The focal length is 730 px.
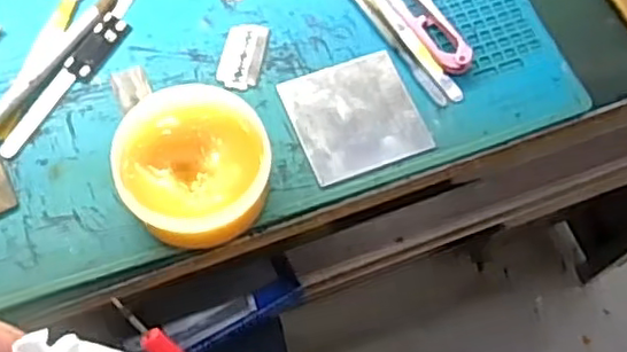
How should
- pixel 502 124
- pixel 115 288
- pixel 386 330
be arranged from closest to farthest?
pixel 115 288 → pixel 502 124 → pixel 386 330

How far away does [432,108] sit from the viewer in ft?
1.338

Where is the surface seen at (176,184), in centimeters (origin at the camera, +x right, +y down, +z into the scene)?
(-6.8, 0.4, 36.0)

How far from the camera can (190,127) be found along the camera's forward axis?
0.359 metres

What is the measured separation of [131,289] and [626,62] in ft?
0.981

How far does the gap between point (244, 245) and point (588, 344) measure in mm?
912

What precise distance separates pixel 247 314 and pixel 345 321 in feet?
2.033

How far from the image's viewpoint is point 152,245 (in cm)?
36.9

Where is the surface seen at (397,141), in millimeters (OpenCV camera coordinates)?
(46, -18, 398)

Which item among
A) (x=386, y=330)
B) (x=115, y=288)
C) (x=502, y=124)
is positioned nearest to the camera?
(x=115, y=288)

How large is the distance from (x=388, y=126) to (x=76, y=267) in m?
0.180

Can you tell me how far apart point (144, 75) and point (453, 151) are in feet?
0.581

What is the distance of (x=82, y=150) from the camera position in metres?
0.392

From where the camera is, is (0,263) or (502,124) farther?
(502,124)

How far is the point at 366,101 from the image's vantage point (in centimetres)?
40.8

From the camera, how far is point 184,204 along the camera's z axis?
13.90 inches

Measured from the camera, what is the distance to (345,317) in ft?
3.616

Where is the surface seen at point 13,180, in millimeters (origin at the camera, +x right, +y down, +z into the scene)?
(-158, 2, 382)

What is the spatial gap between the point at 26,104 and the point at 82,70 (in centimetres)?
3.6

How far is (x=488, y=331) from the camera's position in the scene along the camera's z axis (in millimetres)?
1123

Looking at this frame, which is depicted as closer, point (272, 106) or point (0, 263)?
point (0, 263)

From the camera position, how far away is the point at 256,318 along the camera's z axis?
49.9cm

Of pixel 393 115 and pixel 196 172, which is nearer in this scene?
pixel 196 172
